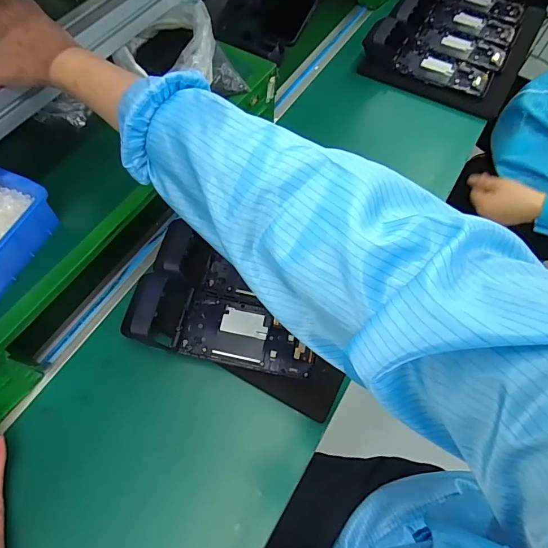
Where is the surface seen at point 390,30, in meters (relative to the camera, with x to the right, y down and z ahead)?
(0.192, -0.405, 0.646)

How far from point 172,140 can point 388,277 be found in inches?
7.57

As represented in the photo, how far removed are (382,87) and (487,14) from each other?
26.3cm

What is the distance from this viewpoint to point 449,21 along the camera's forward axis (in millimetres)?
713

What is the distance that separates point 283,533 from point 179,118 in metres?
0.531

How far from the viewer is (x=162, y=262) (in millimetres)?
460

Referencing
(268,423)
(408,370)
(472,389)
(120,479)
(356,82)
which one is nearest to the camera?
(472,389)

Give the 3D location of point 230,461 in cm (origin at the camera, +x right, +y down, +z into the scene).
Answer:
(-5.4, 23.0, 48.3)

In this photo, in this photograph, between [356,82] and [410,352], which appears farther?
[356,82]

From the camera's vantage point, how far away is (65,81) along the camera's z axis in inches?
13.11

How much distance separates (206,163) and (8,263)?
0.242 meters

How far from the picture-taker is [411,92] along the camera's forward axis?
2.194ft

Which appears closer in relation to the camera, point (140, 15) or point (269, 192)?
point (269, 192)

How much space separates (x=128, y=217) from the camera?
439mm

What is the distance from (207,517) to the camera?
0.449m

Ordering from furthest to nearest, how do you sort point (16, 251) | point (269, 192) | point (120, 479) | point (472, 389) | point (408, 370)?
point (120, 479)
point (16, 251)
point (269, 192)
point (408, 370)
point (472, 389)

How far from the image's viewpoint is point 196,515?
447mm

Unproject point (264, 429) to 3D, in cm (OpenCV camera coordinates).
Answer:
(-1.4, 19.7, 50.1)

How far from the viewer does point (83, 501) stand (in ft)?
1.310

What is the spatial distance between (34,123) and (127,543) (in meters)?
0.506

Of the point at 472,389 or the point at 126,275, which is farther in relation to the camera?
the point at 126,275

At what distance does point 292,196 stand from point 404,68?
0.541m

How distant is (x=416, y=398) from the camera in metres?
0.233
